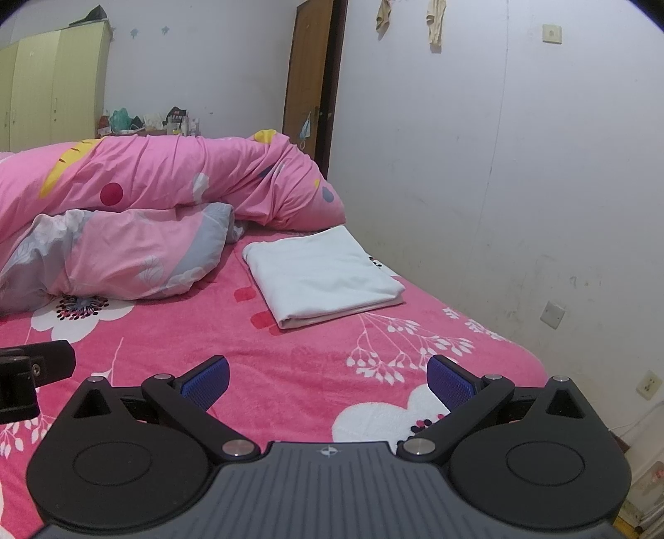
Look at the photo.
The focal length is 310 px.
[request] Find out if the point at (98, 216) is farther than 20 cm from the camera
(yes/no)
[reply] yes
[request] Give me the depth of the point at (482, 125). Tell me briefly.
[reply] It's roughly 105.4 cm from the lens.
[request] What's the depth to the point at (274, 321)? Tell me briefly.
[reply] Approximately 48.2 cm.
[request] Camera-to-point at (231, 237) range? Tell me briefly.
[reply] It's about 71.2 cm away.
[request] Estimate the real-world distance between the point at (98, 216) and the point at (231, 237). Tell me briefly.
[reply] Looks like 33.6 cm.
